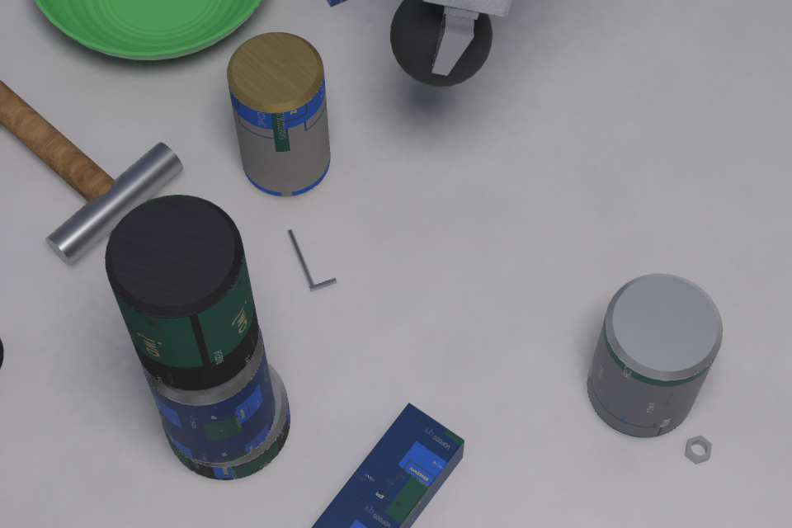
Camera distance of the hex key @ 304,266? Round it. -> about 107 cm
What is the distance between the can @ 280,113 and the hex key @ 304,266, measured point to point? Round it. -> about 13 cm
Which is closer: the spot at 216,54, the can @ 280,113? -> the can @ 280,113
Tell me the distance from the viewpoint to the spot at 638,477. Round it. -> about 101 cm
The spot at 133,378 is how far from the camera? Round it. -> about 104 cm
